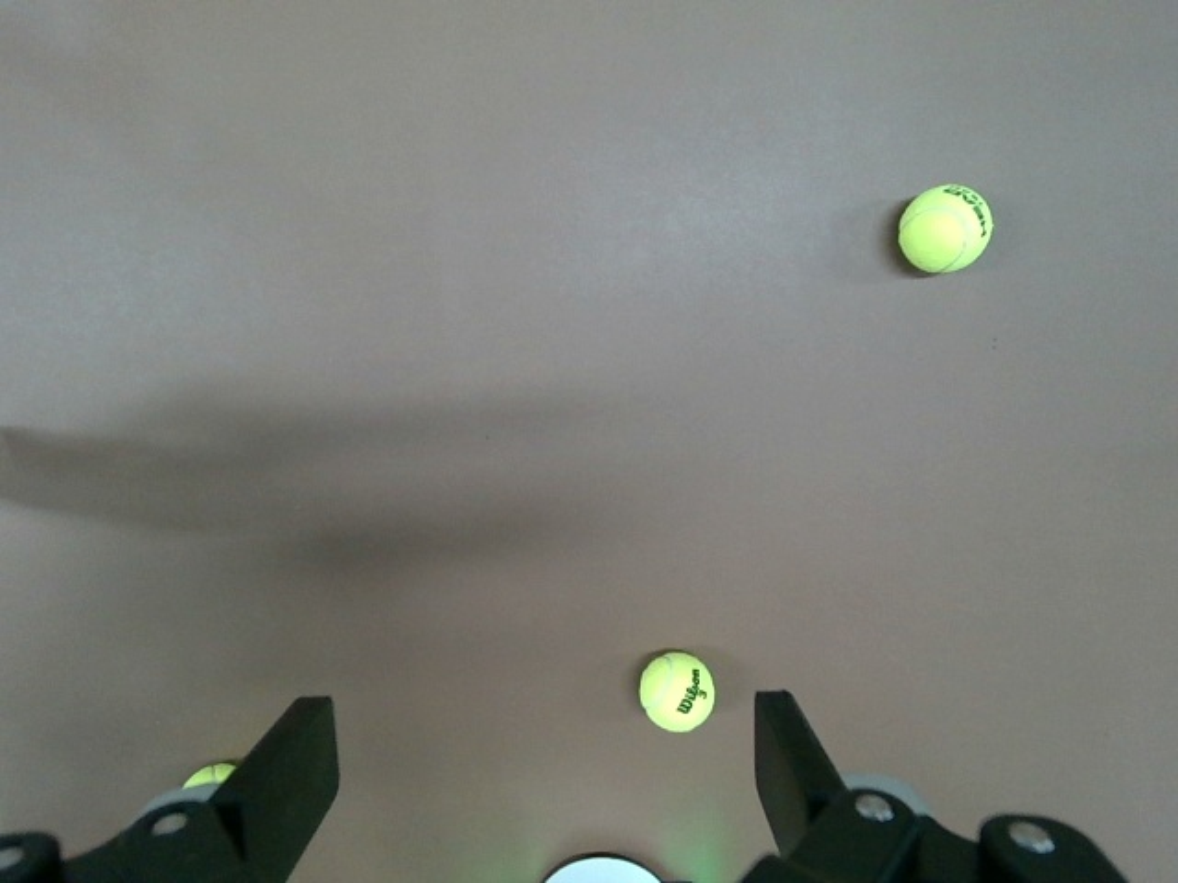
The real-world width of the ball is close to seventy millimetres.
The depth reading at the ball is six hundred thirty-one millimetres.
